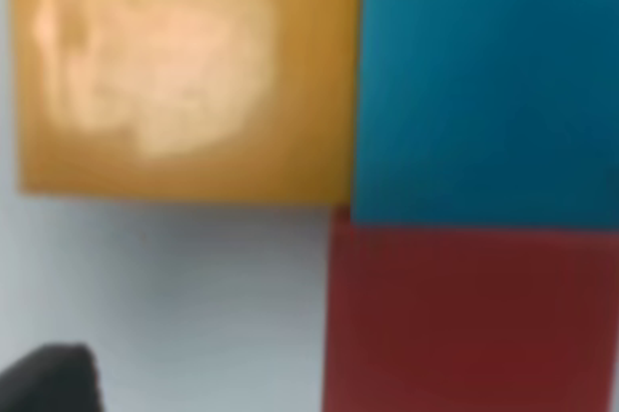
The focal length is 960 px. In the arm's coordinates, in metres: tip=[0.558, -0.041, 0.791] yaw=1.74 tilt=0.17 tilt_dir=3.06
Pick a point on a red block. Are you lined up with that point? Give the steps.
Red block: pixel (469, 356)
Going straight down, the gripper lands at: (477, 333)
Offset right in the image ≈ -0.001 m
Offset up in the image ≈ -0.004 m
Image right, in the arm's axes = (cos(yaw), sin(yaw)) = (cos(1.74), sin(1.74)) = (-0.168, 0.986)
Image up, in the arm's axes = (-sin(yaw), cos(yaw)) = (-0.986, -0.168)
Move = offset right × image right + offset up × image up = -0.001 × (-0.168, 0.986) + (-0.004) × (-0.986, -0.168) = (0.004, 0.000) m
Goal = tip + move = (0.558, -0.041) + (0.004, 0.000) = (0.562, -0.041) m
Distance to move = √(0.004² + 0.000²) = 0.004 m
Lined up (within 0.02 m)? 0.004 < 0.02, so yes
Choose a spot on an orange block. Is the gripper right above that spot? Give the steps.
Orange block: pixel (183, 29)
Going straight down, the gripper lands at: (477, 333)
Offset right in the image ≈ -0.037 m
Offset up in the image ≈ 0.043 m
Image right, in the arm's axes = (cos(yaw), sin(yaw)) = (cos(1.74), sin(1.74)) = (-0.168, 0.986)
Image up, in the arm's axes = (-sin(yaw), cos(yaw)) = (-0.986, -0.168)
Move = offset right × image right + offset up × image up = -0.037 × (-0.168, 0.986) + 0.043 × (-0.986, -0.168) = (-0.036, -0.044) m
Goal = tip + move = (0.558, -0.041) + (-0.036, -0.044) = (0.522, -0.085) m
Distance to move = √((-0.036)² + (-0.044)²) = 0.057 m
Lined up (within 0.02 m)? 0.057 ≥ 0.02, so no
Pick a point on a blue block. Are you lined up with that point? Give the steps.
Blue block: pixel (517, 69)
Going straight down, the gripper lands at: (477, 333)
Offset right in the image ≈ 0.005 m
Offset up in the image ≈ 0.038 m
Image right, in the arm's axes = (cos(yaw), sin(yaw)) = (cos(1.74), sin(1.74)) = (-0.168, 0.986)
Image up, in the arm's axes = (-sin(yaw), cos(yaw)) = (-0.986, -0.168)
Move = offset right × image right + offset up × image up = 0.005 × (-0.168, 0.986) + 0.038 × (-0.986, -0.168) = (-0.038, -0.001) m
Goal = tip + move = (0.558, -0.041) + (-0.038, -0.001) = (0.520, -0.042) m
Distance to move = √((-0.038)² + (-0.001)²) = 0.038 m
Lined up (within 0.02 m)? 0.038 ≥ 0.02, so no
